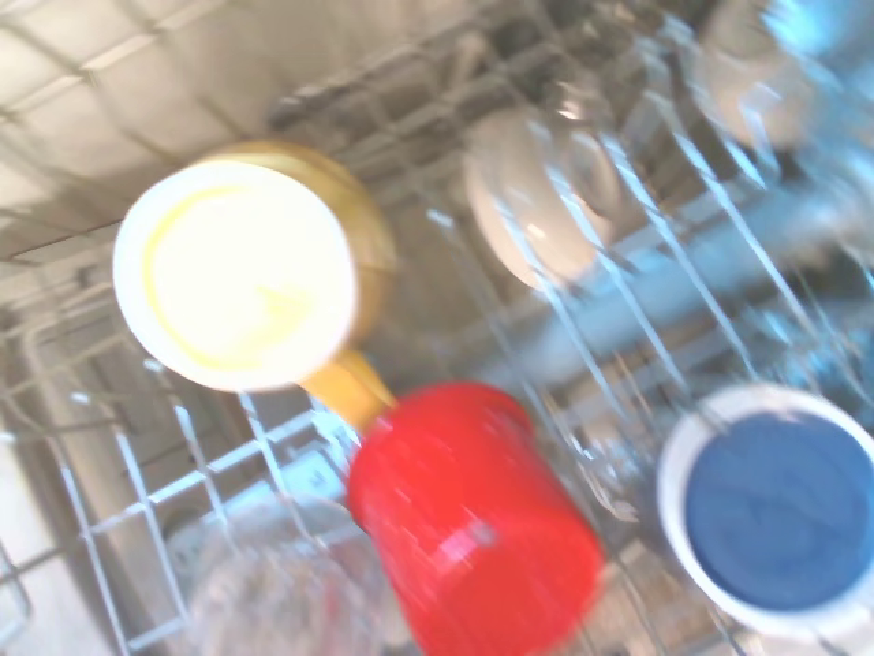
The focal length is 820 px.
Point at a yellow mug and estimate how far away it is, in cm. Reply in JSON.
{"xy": [253, 268], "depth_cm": 30.2}
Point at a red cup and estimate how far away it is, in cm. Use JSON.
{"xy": [471, 521], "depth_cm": 30.2}
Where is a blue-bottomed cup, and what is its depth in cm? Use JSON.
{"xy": [772, 510], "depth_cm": 31.3}
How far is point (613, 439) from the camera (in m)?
0.417
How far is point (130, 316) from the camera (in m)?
0.299
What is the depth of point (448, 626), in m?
0.303
